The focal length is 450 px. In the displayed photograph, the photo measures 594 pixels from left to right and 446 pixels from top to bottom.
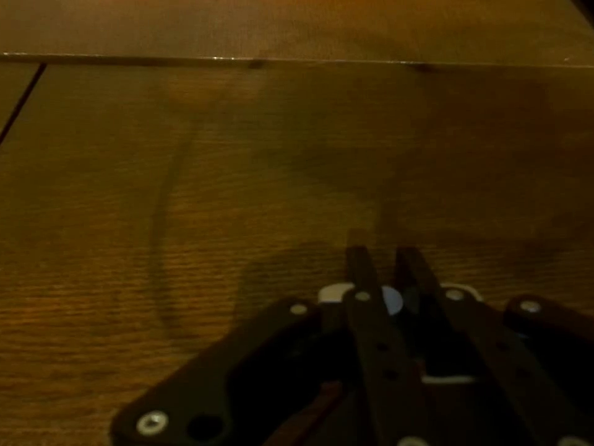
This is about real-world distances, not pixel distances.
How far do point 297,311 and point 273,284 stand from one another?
58mm

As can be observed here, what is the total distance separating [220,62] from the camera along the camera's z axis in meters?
0.268

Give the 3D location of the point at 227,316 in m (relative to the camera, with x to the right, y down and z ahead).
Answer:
(-0.025, 0.034, 0.166)

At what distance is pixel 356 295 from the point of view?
0.128m

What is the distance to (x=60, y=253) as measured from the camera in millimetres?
181

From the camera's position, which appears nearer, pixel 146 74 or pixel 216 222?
pixel 216 222

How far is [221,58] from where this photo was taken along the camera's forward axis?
270mm

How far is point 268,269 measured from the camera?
179 mm

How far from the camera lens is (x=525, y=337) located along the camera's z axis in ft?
0.376

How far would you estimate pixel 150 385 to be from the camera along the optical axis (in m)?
0.150

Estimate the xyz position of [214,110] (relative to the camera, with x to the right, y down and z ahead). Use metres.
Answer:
(-0.044, -0.059, 0.240)

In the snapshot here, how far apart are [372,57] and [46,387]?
0.238 m

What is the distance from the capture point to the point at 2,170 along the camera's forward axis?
0.208 metres

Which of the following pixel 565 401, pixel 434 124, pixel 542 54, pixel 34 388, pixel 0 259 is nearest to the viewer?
pixel 565 401

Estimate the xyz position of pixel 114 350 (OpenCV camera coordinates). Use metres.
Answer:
(-0.063, 0.044, 0.157)

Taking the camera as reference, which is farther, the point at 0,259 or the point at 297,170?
the point at 297,170

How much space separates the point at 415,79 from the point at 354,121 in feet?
0.182

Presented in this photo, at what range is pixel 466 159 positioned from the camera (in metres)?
0.224

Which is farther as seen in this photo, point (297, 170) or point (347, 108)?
point (347, 108)

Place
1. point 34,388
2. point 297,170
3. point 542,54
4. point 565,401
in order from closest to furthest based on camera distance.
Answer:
1. point 565,401
2. point 34,388
3. point 297,170
4. point 542,54

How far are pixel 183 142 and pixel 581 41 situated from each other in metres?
0.266

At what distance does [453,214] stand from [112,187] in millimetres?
152

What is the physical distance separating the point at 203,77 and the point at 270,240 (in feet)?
0.398
